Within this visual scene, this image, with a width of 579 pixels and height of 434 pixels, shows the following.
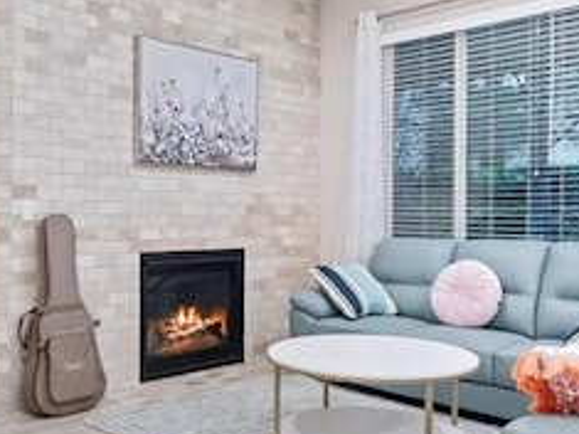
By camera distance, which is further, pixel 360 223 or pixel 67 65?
pixel 360 223

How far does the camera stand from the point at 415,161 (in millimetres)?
5299

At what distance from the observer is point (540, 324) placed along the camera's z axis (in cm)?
410

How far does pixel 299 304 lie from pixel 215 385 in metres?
0.77

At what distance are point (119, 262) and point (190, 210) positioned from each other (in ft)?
2.24

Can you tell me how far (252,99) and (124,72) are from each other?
1128 mm

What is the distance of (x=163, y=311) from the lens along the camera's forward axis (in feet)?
14.8

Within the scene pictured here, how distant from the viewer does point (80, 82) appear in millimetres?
4036

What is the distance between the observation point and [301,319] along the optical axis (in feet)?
14.8

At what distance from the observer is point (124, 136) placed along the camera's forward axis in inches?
168

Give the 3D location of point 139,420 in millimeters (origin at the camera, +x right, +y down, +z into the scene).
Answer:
(-814, 1087, 3570)

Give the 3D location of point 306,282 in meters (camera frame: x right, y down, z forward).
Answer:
(0.12, 0.54, 5.56)

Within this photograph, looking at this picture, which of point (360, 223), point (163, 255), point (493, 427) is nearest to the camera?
point (493, 427)

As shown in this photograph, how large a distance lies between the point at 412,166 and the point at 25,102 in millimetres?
2887

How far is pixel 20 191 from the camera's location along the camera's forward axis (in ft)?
12.3

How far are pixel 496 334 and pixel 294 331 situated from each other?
4.16ft

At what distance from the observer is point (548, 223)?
15.1 feet

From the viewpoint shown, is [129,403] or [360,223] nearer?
[129,403]

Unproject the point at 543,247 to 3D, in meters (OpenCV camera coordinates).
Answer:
(1.56, 0.20, 4.38)

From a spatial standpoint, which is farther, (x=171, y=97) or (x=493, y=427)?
(x=171, y=97)

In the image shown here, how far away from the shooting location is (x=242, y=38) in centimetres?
505

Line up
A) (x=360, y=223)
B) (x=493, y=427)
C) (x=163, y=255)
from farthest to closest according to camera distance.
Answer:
(x=360, y=223) > (x=163, y=255) > (x=493, y=427)

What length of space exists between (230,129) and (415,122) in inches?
56.4
